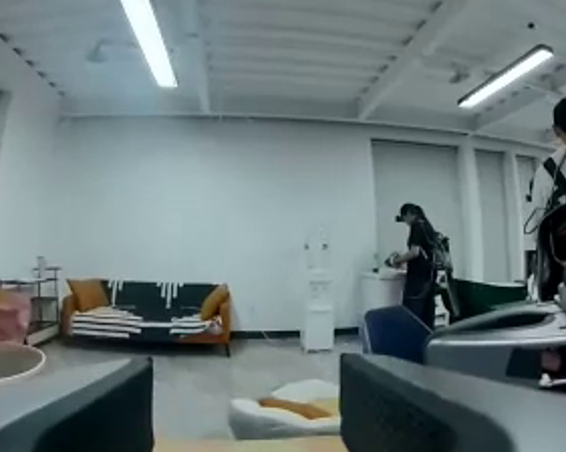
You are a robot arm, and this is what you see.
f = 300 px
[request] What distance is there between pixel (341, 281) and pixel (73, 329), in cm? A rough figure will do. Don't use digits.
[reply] three hundred eight centimetres
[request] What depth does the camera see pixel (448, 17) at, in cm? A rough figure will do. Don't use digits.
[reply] one hundred eighty-nine centimetres
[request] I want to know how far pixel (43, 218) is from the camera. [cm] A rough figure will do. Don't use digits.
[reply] three hundred one centimetres
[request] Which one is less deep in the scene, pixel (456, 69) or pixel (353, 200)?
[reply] pixel (456, 69)
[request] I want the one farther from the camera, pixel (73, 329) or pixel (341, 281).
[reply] pixel (341, 281)
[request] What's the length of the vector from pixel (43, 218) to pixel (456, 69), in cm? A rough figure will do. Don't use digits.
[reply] five hundred centimetres
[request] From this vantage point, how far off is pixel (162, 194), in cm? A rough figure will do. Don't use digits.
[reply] three hundred forty-nine centimetres
